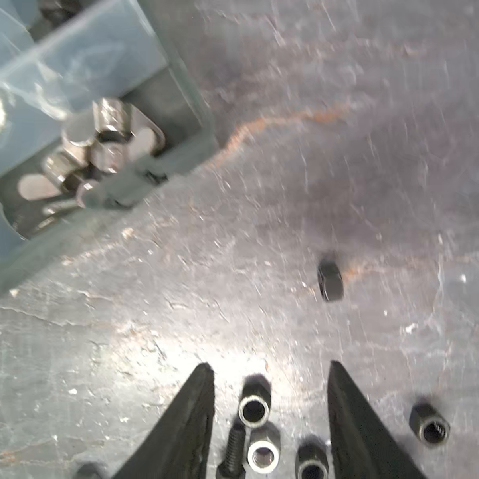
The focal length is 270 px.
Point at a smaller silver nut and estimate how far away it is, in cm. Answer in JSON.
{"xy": [265, 436], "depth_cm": 18.1}
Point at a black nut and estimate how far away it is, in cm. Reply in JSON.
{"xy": [430, 426], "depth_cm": 17.9}
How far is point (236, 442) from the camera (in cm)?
17.8
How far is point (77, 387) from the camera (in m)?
0.19
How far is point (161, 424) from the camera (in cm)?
6.7
